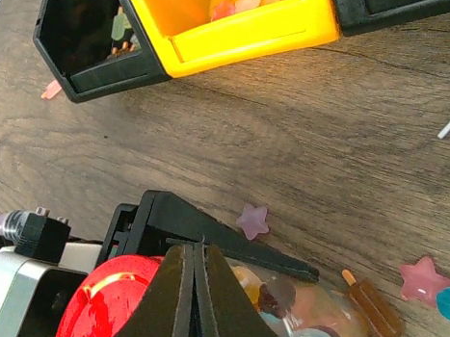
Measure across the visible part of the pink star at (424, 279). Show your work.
Real size ≈ 1.9 cm
Edges: (404, 299), (435, 269)
Apparent size = √((435 − 404)² + (299 − 269)²) = 43 px
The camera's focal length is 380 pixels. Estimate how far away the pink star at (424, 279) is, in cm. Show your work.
Distance = focal length × real size / apparent size = 380 × 1.9 / 43 = 16.8 cm
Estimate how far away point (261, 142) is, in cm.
24.6
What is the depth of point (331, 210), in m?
0.206
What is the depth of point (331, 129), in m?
0.220
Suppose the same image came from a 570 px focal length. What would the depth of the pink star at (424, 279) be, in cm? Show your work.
Distance = focal length × real size / apparent size = 570 × 1.9 / 43 = 25.2 cm
